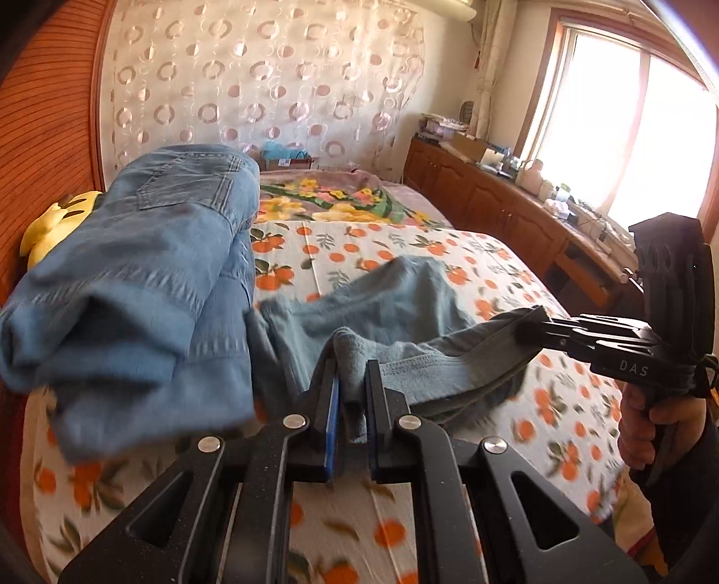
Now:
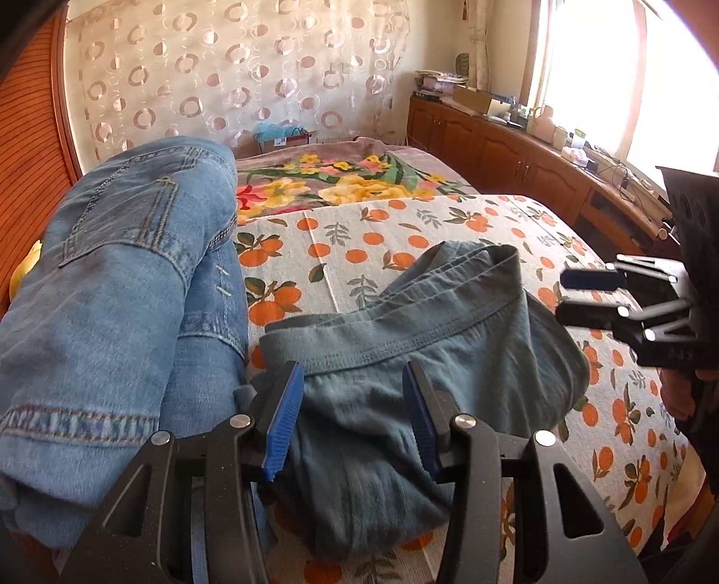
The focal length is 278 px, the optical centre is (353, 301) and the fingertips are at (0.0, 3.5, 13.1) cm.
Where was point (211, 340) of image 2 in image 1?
[236, 281]
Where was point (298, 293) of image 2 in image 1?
[292, 273]
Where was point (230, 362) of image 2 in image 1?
[244, 299]
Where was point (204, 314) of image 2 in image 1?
[233, 265]
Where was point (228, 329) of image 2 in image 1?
[245, 280]
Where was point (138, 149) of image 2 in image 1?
[191, 146]
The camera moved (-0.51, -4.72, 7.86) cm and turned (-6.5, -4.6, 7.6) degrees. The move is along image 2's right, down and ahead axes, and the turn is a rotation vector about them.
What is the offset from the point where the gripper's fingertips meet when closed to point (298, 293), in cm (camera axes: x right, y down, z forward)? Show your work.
In image 1: (292, 273)
Lens distortion: small
Without the rotation = (292, 273) rotated by (6.5, 4.6, -7.6) degrees = (309, 248)
Shift in y = 248 − 293 = -45 px
Pixels from centre = 248 − 301 = -53 px
Depth = (focal length × move down − pixels from centre × move ahead) ÷ shift = (278 × (-4.72) − (-53) × 7.86) ÷ (-45) = (-1312.16 − (-416.58)) ÷ (-45) = -895.58 ÷ (-45) = 19.9 cm
Right of the camera = (x − centre x) × depth ÷ focal length = (298 − 353) × 19.9 ÷ 278 = -3.9 cm
Down from the camera = (y − centre y) × depth ÷ focal length = (293 − 301) × 19.9 ÷ 278 = -0.6 cm
Offset = (right, down, depth) − fingertips = (-3.9, -0.6, 19.9) − (0.0, 3.5, 13.1) = (-3.9, -4.1, 6.8) cm
Would the fingertips close on that exact spot? no
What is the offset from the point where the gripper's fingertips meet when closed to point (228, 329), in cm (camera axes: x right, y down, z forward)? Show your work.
In image 1: (245, 280)
Lens distortion: small
Without the rotation = (245, 280) rotated by (6.5, 4.6, -7.6) degrees = (265, 262)
Shift in y = 262 − 329 = -67 px
Pixels from centre = 262 − 301 = -39 px
Depth = (focal length × move down − pixels from centre × move ahead) ÷ shift = (278 × (-4.72) − (-39) × 7.86) ÷ (-67) = (-1312.16 − (-306.54)) ÷ (-67) = -1005.62 ÷ (-67) = 15.0 cm
Right of the camera ≈ -7.2 cm
Down from the camera ≈ 1.6 cm
Offset = (right, down, depth) − fingertips = (-7.2, 1.6, 15.0) − (0.0, 3.5, 13.1) = (-7.2, -1.9, 1.9) cm
Would the fingertips close on that exact spot? no
